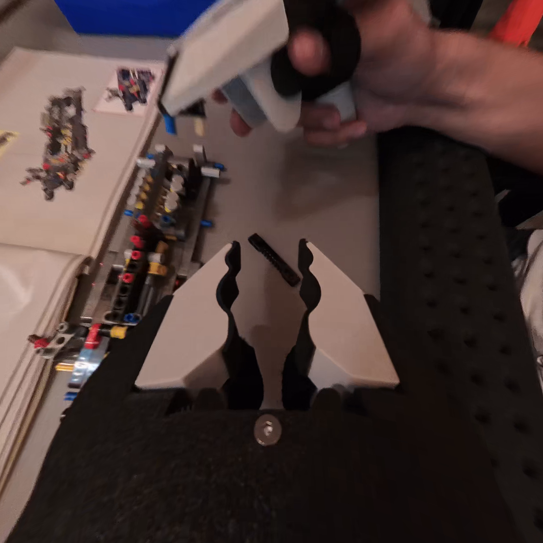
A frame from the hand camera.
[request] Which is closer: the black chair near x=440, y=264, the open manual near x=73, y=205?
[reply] The black chair.
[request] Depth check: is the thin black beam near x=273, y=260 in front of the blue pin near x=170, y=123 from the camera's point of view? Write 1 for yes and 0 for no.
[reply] 0
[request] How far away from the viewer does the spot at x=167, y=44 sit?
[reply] Roughly 0.296 meters.
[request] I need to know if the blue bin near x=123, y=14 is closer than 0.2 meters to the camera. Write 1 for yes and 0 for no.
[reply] 0
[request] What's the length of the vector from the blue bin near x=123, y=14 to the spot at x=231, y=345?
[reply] Roughly 0.431 meters.
